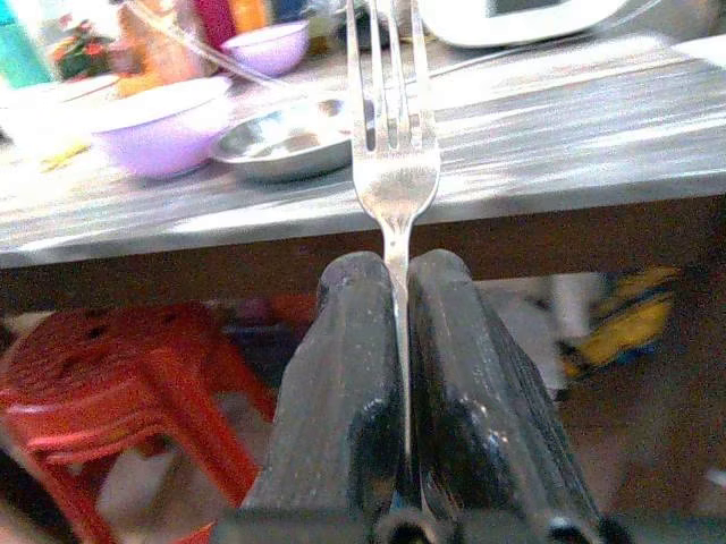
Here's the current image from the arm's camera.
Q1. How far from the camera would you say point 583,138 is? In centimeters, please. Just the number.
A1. 31.3

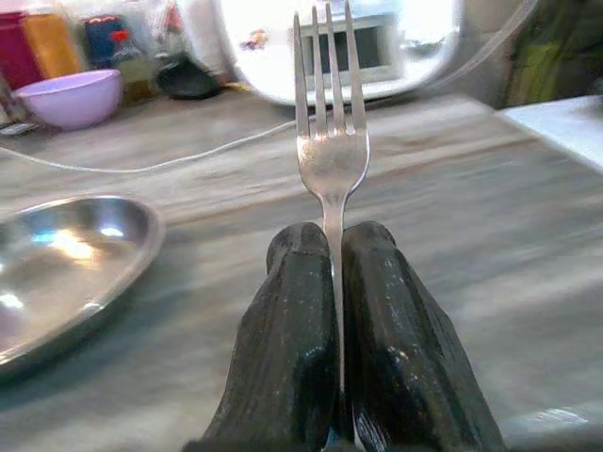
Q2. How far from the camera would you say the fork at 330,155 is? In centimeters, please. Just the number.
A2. 12.4

